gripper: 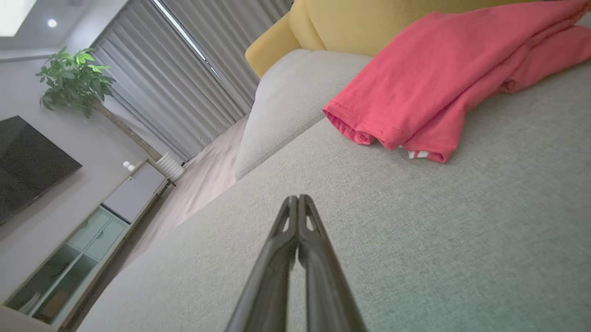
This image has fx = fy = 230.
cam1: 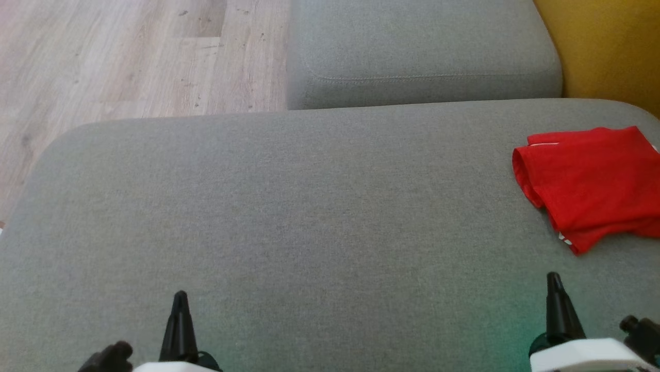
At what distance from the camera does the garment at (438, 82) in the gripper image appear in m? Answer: Approx. 0.20 m.
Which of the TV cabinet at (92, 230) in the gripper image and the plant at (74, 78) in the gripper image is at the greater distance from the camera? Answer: The plant.
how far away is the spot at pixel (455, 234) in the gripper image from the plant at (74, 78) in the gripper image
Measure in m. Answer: Approx. 3.69 m.
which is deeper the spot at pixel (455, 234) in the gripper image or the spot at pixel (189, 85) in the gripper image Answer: The spot at pixel (189, 85) in the gripper image.
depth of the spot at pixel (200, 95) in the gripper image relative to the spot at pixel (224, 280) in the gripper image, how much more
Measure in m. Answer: Approx. 3.25 m.
